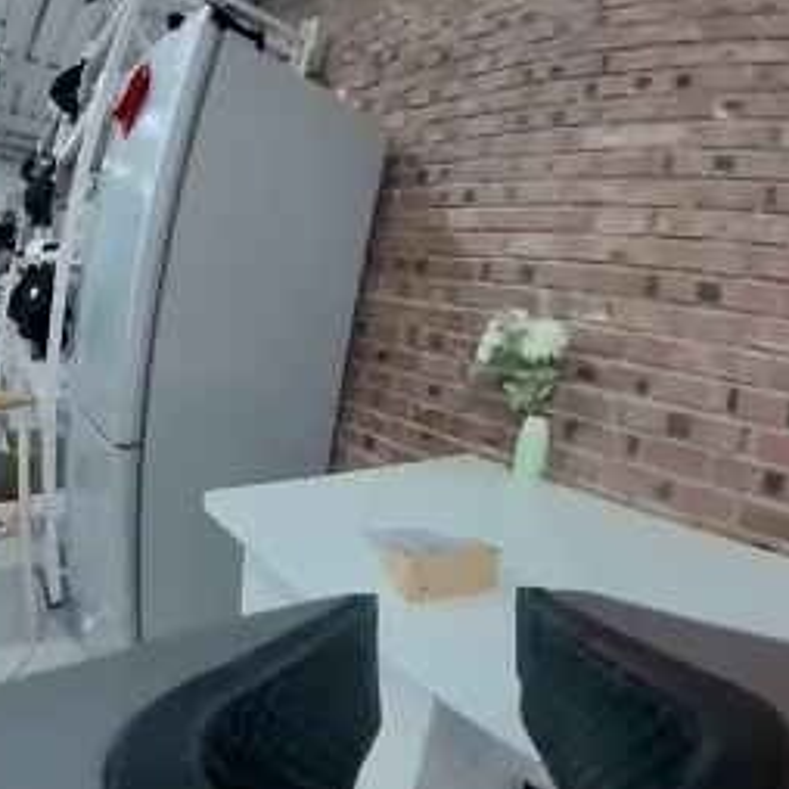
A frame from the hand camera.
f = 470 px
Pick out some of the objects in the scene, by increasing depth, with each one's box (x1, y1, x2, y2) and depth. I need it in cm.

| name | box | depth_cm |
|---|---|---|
| brown cardboard box | [367, 528, 500, 603] | 40.0 |
| white flower bouquet | [475, 308, 568, 416] | 83.0 |
| green vase | [513, 416, 550, 488] | 84.0 |
| gray refrigerator | [62, 12, 385, 652] | 85.9 |
| black backpack | [6, 261, 71, 357] | 97.0 |

